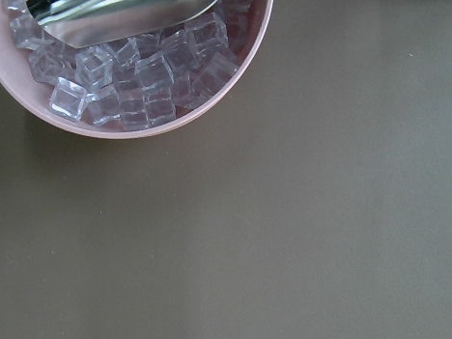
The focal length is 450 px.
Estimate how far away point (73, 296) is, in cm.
38.9
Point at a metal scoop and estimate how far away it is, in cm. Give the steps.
Pixel: (83, 13)
Edges: (31, 14), (200, 14)
Span in pixels = 200 - 31 = 169 px
True span: about 12.6 cm
Depth = focal length * true span / span in pixels = 450 * 12.6 / 169 = 33.6 cm
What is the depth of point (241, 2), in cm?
32.4
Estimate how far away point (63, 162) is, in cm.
39.3
